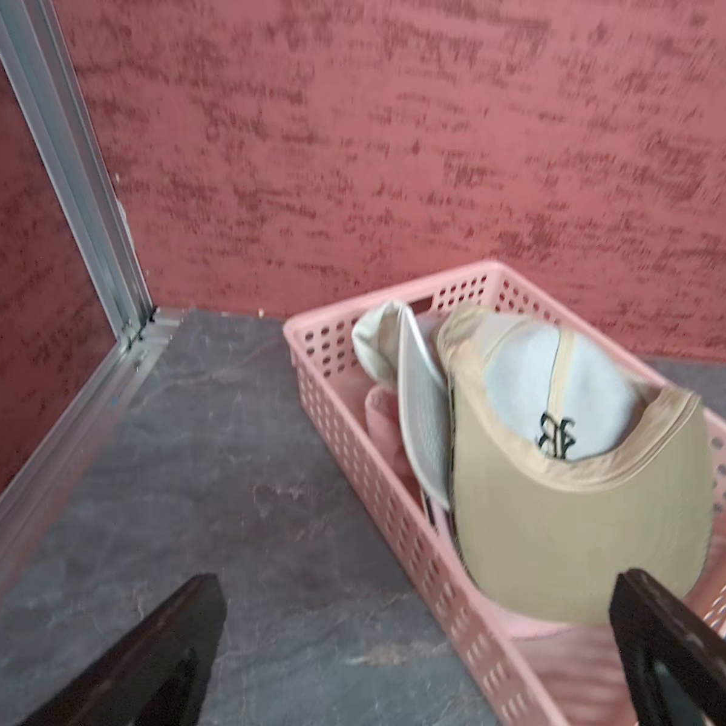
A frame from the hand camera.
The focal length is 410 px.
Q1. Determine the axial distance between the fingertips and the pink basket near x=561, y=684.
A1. About 3.0 inches.

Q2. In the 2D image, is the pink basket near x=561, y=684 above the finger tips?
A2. No.

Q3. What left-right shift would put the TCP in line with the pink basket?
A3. 3.5 inches right.

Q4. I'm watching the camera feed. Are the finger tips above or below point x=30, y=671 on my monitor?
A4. Above.

